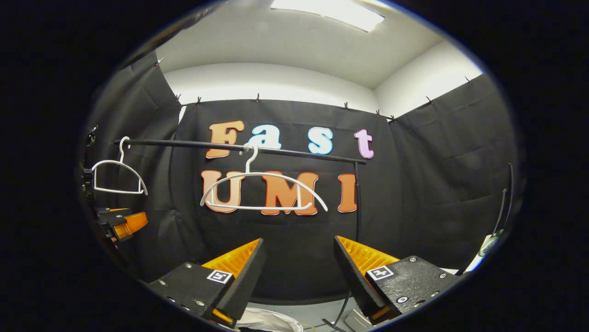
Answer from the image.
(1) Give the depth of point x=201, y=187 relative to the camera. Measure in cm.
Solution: Depth: 86.2 centimetres.
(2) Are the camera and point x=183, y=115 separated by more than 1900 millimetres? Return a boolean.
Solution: False
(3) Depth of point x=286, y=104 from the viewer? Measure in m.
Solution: I'd say 1.154 metres.
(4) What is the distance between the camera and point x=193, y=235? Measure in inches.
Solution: Estimated at 29.2 inches.
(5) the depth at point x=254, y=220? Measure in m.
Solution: 0.869 metres from the camera.
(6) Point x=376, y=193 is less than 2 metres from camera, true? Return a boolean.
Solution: True
